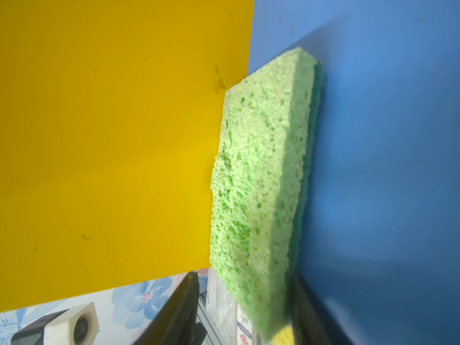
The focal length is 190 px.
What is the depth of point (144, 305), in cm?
48.4
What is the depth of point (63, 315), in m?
0.17
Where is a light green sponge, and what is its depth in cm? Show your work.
Location: (258, 169)
Opposite edges: (243, 309), (275, 58)
Apparent span = sqrt((275 - 243)**2 + (309 - 58)**2) = 253 px
Actual span ~ 11.7 cm
Distance from the camera = focal length * actual span / apparent span = 190 * 11.7 / 253 = 8.8 cm
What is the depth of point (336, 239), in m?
0.08
